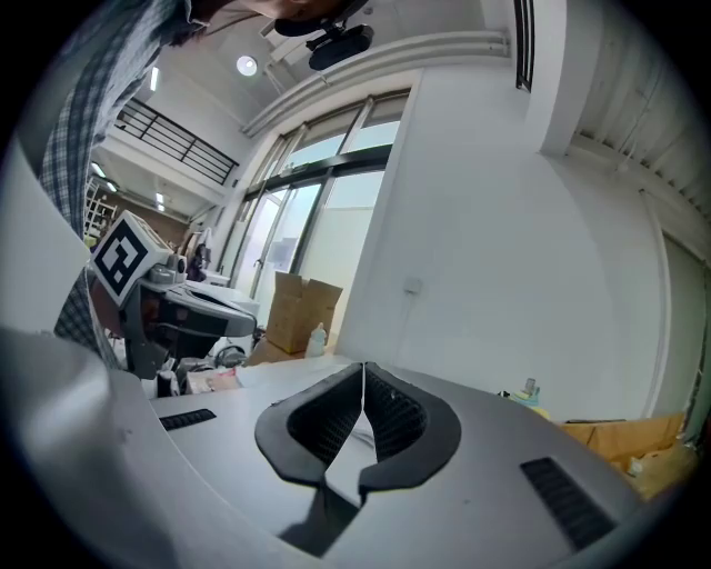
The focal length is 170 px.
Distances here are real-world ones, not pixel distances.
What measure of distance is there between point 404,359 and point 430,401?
887 millimetres

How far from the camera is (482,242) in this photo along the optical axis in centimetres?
78.3

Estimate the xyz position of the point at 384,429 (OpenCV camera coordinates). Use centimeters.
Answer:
(1.3, 8.3, 7.6)

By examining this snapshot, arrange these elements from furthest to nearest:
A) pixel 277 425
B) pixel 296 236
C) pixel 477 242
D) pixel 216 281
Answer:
1. pixel 216 281
2. pixel 296 236
3. pixel 477 242
4. pixel 277 425

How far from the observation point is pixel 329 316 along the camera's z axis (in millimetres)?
1111

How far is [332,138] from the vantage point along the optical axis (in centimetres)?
236.1

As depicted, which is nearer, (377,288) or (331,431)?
(331,431)

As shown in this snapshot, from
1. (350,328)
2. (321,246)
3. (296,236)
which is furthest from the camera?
(296,236)

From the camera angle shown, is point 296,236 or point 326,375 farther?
point 296,236

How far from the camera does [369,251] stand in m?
1.062

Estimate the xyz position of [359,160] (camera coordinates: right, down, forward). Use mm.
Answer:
(-23, -1372, 1673)

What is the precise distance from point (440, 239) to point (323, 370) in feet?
2.988

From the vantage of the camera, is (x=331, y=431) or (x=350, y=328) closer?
(x=331, y=431)

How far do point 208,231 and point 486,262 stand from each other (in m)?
4.167

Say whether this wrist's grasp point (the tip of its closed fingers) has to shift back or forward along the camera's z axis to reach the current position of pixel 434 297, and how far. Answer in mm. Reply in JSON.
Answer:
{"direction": "forward", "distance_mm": 739}

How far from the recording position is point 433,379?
2.452 ft

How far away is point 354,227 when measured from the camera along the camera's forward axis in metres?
1.613

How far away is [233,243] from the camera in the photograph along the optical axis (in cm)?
283.1

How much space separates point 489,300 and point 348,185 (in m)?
1.835

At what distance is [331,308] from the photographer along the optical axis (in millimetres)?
1117

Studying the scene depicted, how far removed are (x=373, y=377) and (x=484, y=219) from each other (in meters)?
1.066

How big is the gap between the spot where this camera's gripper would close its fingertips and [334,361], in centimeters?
82.5

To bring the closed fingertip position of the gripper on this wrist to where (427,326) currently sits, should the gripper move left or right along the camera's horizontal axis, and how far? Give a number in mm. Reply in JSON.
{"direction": "right", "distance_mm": 352}

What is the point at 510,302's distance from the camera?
0.666m

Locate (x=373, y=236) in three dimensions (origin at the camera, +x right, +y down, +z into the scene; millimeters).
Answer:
(82, -294, 1075)

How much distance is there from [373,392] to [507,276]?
0.955 meters

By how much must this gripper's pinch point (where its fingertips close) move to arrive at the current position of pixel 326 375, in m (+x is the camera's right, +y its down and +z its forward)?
(-0.144, 0.348, 0.548)
